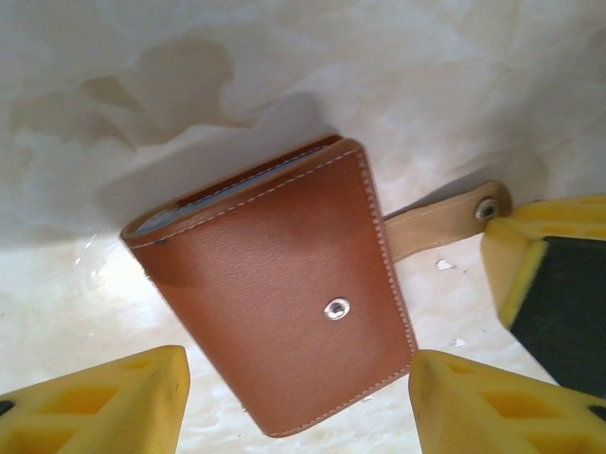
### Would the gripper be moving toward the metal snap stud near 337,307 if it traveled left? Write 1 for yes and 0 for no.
0

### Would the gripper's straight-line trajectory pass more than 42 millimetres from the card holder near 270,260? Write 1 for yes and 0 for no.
0

